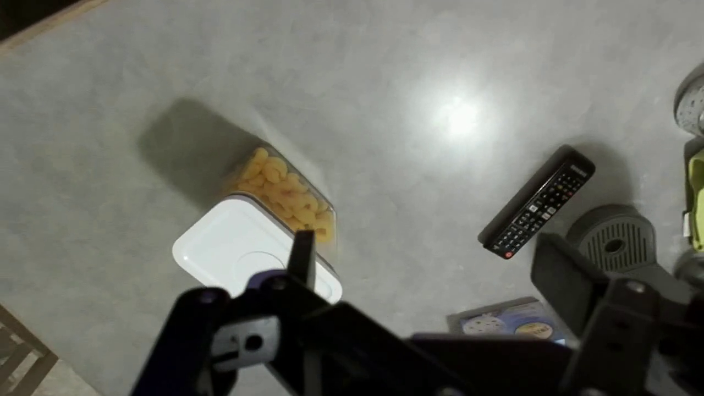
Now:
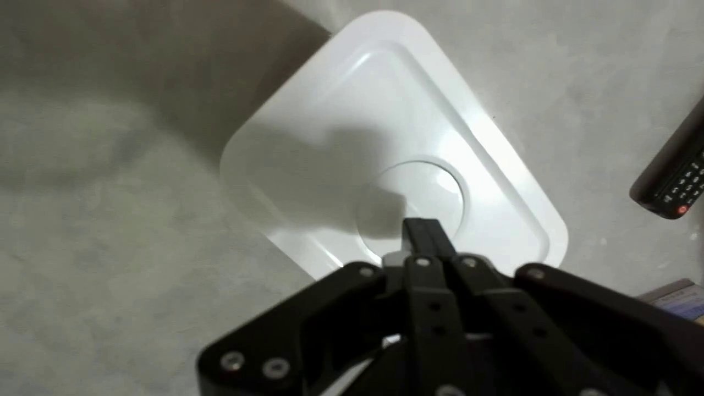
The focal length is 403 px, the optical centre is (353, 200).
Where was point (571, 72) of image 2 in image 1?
[424, 165]
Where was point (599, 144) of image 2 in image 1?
[450, 208]
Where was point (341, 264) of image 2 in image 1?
[231, 288]
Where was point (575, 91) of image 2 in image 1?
[429, 176]
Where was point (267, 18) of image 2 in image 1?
[227, 133]
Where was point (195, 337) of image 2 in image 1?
hidden
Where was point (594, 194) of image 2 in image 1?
[451, 238]
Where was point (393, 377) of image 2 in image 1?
on the gripper
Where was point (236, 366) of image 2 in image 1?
on the gripper
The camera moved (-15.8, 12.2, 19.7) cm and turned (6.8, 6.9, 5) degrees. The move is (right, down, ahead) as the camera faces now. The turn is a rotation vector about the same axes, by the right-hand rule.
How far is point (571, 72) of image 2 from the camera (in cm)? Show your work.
Same point in image 1: (424, 165)
Lens distortion: small
Corrected for the turn = (424, 165) rotated by (-6.8, -6.9, -5) degrees = (373, 209)
Disparity in x = 373 − 571 = -198 px
Pixels from centre = 373 − 353 = 20 px
Depth = (focal length × move right − pixels from centre × move ahead) ÷ disparity = (403 × (-15.8) − 20 × 19.7) ÷ (-198) = (-6367.4 − 394) ÷ (-198) = -6761.4 ÷ (-198) = 34.1 cm
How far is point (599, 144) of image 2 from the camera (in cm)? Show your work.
Same point in image 1: (450, 208)
Lens distortion: small
Corrected for the turn = (450, 208) rotated by (-6.8, -6.9, -5) degrees = (403, 249)
Disparity in x = 403 − 599 = -196 px
Pixels from centre = 403 − 353 = 50 px
Depth = (focal length × move right − pixels from centre × move ahead) ÷ disparity = (403 × (-15.8) − 50 × 19.7) ÷ (-196) = (-6367.4 − 985) ÷ (-196) = -7352.4 ÷ (-196) = 37.5 cm
